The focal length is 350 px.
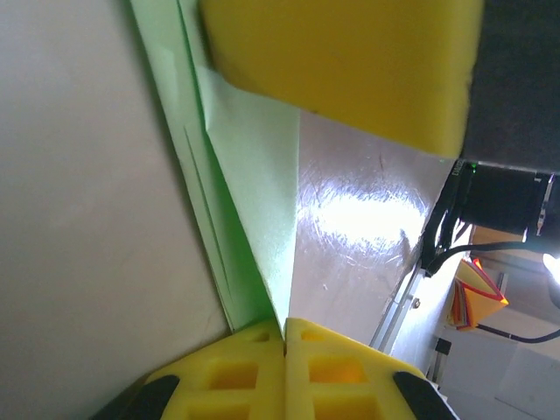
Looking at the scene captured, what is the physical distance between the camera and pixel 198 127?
0.199ft

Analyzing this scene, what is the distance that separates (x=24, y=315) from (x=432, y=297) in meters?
0.461

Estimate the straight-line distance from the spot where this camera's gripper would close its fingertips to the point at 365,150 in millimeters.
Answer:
77

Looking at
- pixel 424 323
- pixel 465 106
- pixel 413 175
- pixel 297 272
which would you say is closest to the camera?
pixel 465 106

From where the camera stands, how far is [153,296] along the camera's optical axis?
0.064m

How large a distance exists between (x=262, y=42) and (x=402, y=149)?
0.466 ft

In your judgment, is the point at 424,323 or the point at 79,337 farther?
the point at 424,323

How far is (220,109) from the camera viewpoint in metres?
0.063

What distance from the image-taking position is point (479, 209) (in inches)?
12.81

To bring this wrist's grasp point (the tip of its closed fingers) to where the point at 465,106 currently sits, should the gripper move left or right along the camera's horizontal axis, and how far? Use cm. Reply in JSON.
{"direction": "right", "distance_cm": 2.2}

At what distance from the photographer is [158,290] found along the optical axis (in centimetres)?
6.4

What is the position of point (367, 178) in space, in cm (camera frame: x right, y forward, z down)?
(3.6, 14.2, -1.3)

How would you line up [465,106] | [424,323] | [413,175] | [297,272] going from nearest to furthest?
[465,106] → [297,272] → [413,175] → [424,323]

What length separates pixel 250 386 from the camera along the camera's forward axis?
7.2cm

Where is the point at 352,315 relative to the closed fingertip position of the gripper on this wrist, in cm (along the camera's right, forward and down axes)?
(3.4, 7.9, 1.8)

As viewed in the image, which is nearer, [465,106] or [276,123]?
[465,106]

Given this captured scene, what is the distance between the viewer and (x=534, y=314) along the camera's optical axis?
205.8 centimetres

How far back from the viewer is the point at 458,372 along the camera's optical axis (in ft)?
6.778

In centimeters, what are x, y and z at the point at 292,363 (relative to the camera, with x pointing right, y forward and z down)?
(0.2, 6.8, 3.0)

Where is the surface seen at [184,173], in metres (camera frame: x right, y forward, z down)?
(-0.017, 0.062, -0.006)

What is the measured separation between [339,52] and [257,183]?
0.037 meters

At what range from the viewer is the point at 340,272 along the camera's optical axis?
0.143m

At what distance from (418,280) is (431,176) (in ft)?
0.339

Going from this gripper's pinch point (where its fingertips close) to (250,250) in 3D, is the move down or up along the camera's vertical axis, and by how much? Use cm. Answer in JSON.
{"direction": "up", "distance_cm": 2.5}

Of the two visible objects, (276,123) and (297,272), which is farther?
(297,272)

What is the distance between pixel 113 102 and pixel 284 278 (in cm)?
6.2

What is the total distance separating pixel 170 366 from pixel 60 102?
0.052 meters
